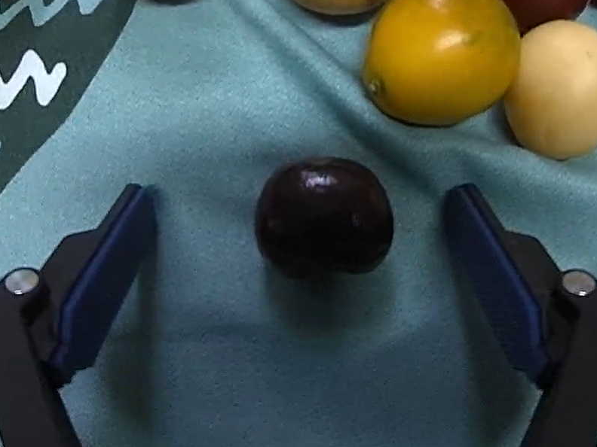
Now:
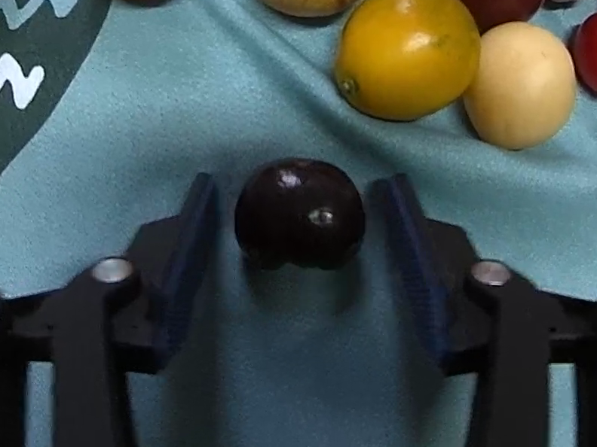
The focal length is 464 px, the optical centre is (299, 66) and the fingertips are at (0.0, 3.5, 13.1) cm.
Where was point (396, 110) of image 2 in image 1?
[428, 113]
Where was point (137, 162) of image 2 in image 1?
[155, 162]
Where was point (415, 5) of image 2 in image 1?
[448, 0]
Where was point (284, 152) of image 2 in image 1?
[308, 155]
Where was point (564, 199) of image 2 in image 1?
out of view
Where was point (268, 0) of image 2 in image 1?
out of view
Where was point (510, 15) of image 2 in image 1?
[554, 12]
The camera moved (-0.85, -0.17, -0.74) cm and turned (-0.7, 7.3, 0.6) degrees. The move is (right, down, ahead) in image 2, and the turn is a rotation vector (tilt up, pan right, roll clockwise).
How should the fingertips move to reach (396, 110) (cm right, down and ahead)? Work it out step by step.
Same point in image 1: (428, 113)
Lens distortion: small
With the camera's turn undone = (428, 113) rotated by (0.7, -7.3, -0.6) degrees = (366, 105)
Disparity in x = 366 − 396 = -30 px
Pixels from centre = 366 − 299 = 67 px
Depth = (focal length × move right − pixels from centre × move ahead) ÷ disparity = (464 × (-0.85) − 67 × (-0.74)) ÷ (-30) = (-394.4 − (-49.58)) ÷ (-30) = -344.82 ÷ (-30) = 11.5 cm
Right of the camera = (x − centre x) × depth ÷ focal length = (396 − 299) × 11.5 ÷ 464 = 2.4 cm
Down from the camera = (y − centre y) × depth ÷ focal length = (110 − 66) × 11.5 ÷ 464 = 1.1 cm
Offset = (right, down, depth) − fingertips = (2.4, 1.1, 11.5) − (0.0, 3.5, 13.1) = (2.4, -2.4, -1.6) cm
Between the fingers? no
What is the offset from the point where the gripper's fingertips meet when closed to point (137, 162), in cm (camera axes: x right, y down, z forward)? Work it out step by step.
Same point in image 1: (155, 162)
Lens distortion: small
With the camera's turn undone = (155, 162) rotated by (0.7, -7.3, -0.6) degrees = (89, 163)
Disparity in x = 89 − 137 = -48 px
Pixels from centre = 89 − 299 = -210 px
Depth = (focal length × move right − pixels from centre × move ahead) ÷ disparity = (464 × (-0.85) − (-210) × (-0.74)) ÷ (-48) = (-394.4 − 155.4) ÷ (-48) = -549.8 ÷ (-48) = 11.5 cm
Right of the camera ≈ -4.2 cm
Down from the camera ≈ 2.5 cm
Offset = (right, down, depth) − fingertips = (-4.2, 2.5, 11.5) − (0.0, 3.5, 13.1) = (-4.2, -1.0, -1.6) cm
Between the fingers? maybe
